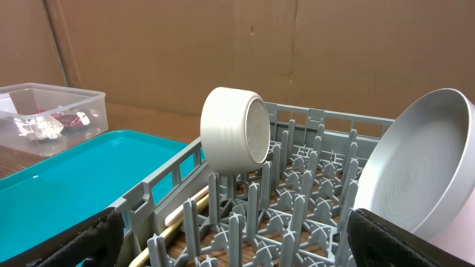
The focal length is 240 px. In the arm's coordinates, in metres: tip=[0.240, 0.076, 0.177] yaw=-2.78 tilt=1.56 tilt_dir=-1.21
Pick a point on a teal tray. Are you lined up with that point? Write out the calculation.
Teal tray: at (61, 190)
Spot straight below the gripper: below the picture
Error right in the picture ≈ -0.291 m
Error up in the picture ≈ 0.250 m
Picture right, in the arm's axes = (cos(yaw), sin(yaw)) = (cos(-2.78), sin(-2.78)) = (-0.935, -0.354)
Picture up, in the arm's axes = (-sin(yaw), cos(yaw)) = (0.354, -0.935)
Move = error right · picture right + error up · picture up = -0.291 · (-0.935, -0.354) + 0.250 · (0.354, -0.935) = (0.361, -0.131) m
Target = tip + move = (0.240, 0.076) + (0.361, -0.131) = (0.601, -0.055) m
Length of the move = √(0.361² + (-0.131)²) = 0.384 m
Lined up (within 0.02 m)? 0.384 ≥ 0.02, so no
